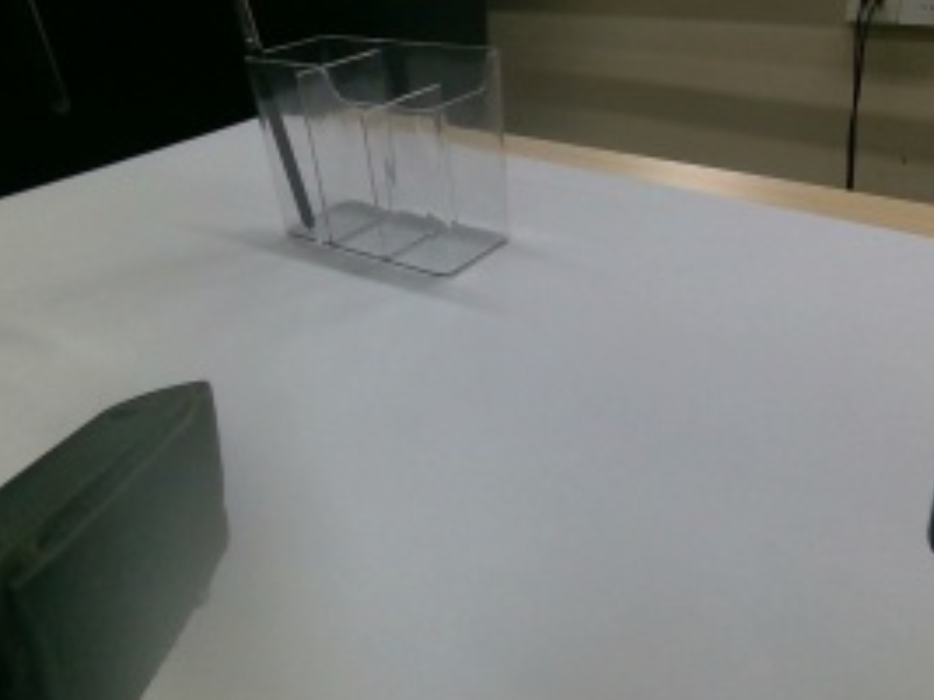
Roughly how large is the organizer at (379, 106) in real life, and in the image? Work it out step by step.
Physical size ≈ 12.1 cm
Opposite edges: (377, 40), (377, 257)
Size in pixels = 257 - 40 = 217 px
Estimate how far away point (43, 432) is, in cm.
29.4
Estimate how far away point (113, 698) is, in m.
0.07
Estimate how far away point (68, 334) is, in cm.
36.1
